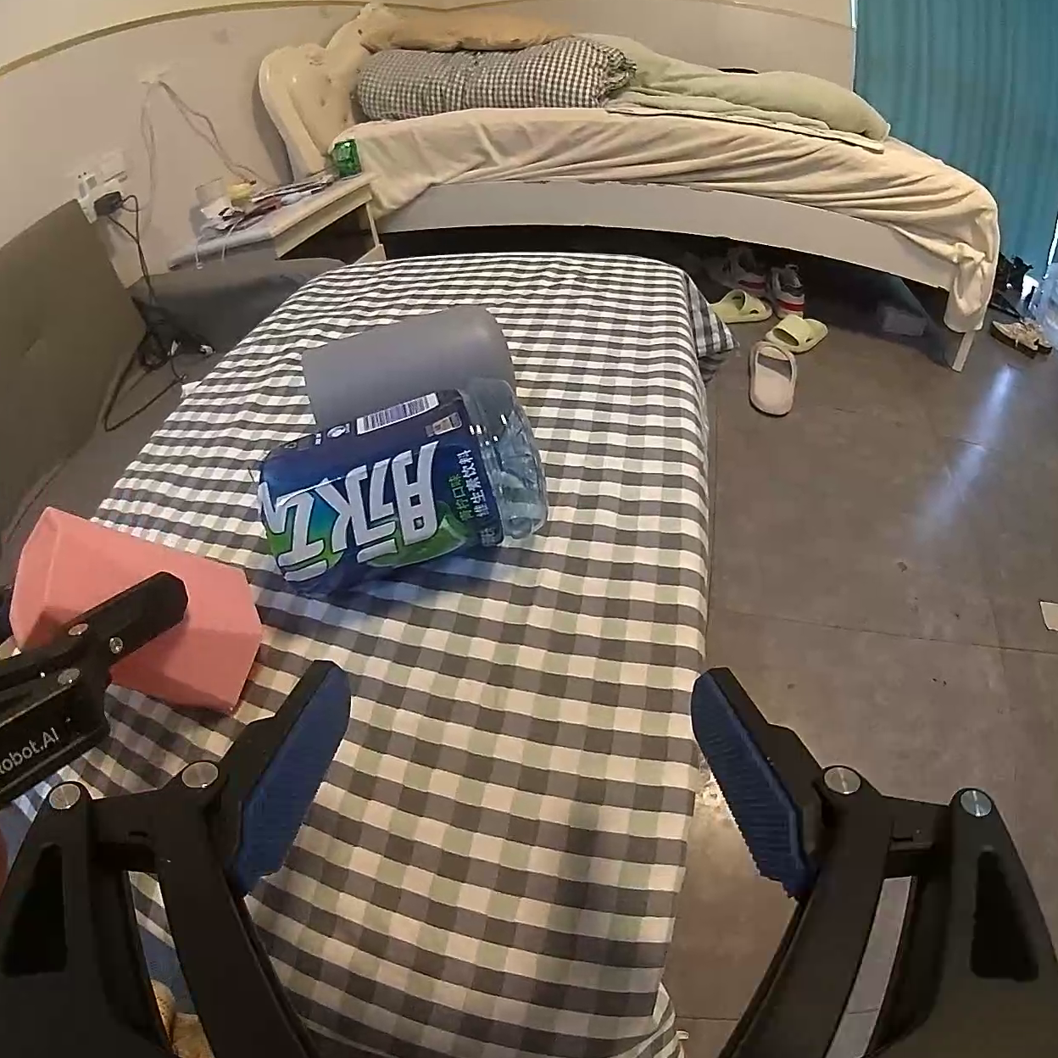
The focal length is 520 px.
### Give me the width of the blue plastic bottle, please.
[A] 0.06 meters
[B] 0.04 meters
[C] 0.02 meters
A

### Compute the norm of the vector from the pink hexagonal cup located at column 73, row 562 to the blue plastic bottle located at column 436, row 475.
[A] 0.14 meters
[B] 0.20 meters
A

### Looking at this photo, what's the depth of the blue plastic bottle?
[A] 1.41 meters
[B] 0.19 meters
[C] 0.72 meters
[D] 0.37 meters
B

